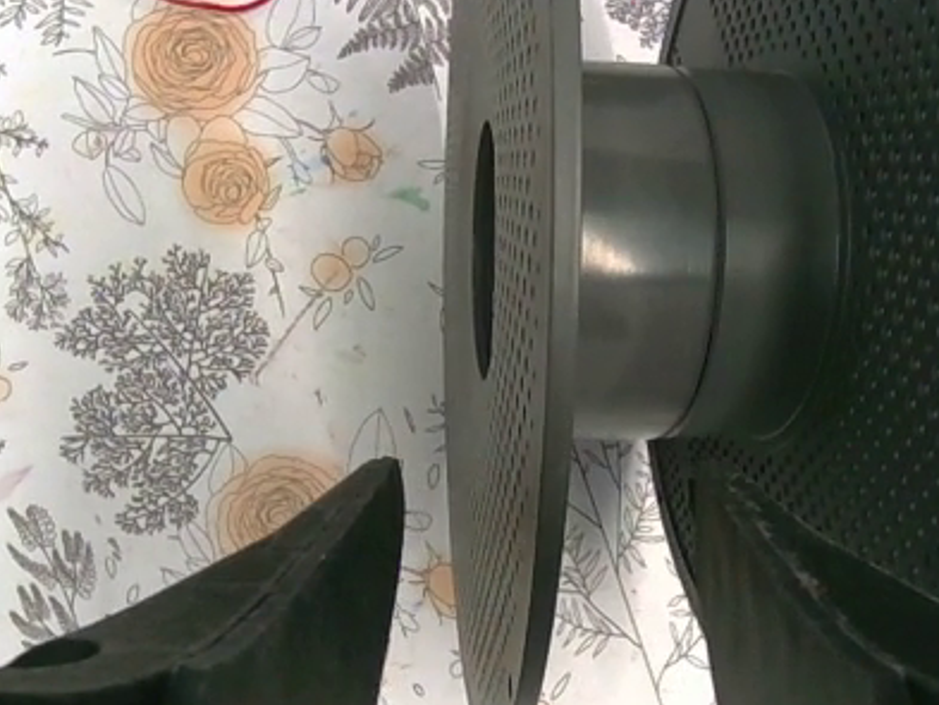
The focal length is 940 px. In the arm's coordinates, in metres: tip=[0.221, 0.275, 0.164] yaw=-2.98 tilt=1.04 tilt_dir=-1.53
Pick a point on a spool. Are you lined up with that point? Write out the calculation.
Spool: pixel (775, 254)
Spot straight below the gripper: (461, 495)
Offset right in the picture ≈ 0.041 m
Offset up in the picture ≈ 0.040 m
Picture right, in the arm's axes = (cos(yaw), sin(yaw)) = (cos(-2.98), sin(-2.98)) = (-0.987, -0.161)
Picture up, in the arm's axes = (-sin(yaw), cos(yaw)) = (0.161, -0.987)
Move = offset right × picture right + offset up × picture up = 0.041 × (-0.987, -0.161) + 0.040 × (0.161, -0.987) = (-0.034, -0.046) m
Goal = tip + move = (0.221, 0.275) + (-0.034, -0.046) = (0.187, 0.229) m
Distance to move = √((-0.034)² + (-0.046)²) = 0.057 m
Lined up (within 0.02 m)? 0.057 ≥ 0.02, so no
